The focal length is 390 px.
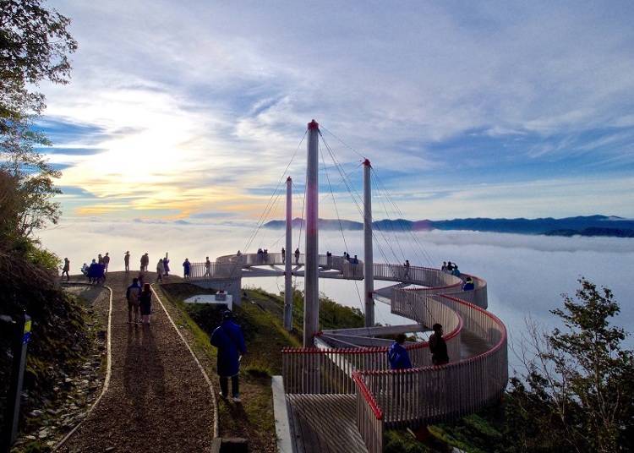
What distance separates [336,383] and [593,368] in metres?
12.4

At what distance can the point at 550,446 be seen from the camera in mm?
14156

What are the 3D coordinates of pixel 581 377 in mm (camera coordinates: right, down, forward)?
(10366, 5921, 15383)

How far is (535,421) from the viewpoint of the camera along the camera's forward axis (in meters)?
15.5

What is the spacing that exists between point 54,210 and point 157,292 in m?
7.02

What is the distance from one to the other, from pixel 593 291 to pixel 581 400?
4378 millimetres

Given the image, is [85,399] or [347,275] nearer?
[85,399]

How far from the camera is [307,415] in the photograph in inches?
343

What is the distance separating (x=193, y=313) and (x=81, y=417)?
13.1 m

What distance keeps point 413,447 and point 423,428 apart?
0.88 metres

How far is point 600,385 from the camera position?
14711 millimetres

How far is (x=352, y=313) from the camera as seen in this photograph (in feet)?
159

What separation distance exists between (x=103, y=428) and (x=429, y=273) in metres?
21.0

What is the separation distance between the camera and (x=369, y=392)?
313 inches

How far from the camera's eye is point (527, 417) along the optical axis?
15.4 metres

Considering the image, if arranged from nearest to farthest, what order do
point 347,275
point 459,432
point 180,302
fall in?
1. point 459,432
2. point 180,302
3. point 347,275

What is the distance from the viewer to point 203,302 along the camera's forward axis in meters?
21.9

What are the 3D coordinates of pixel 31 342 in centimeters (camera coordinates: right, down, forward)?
(-682, 278, 937)

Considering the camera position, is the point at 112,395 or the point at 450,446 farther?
the point at 450,446

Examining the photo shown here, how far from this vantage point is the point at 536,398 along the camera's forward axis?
60.6 feet

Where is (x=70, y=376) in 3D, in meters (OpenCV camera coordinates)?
(-5.81, 3.54, 9.25)

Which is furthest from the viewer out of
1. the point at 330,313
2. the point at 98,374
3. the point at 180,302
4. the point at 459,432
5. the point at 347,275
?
the point at 330,313
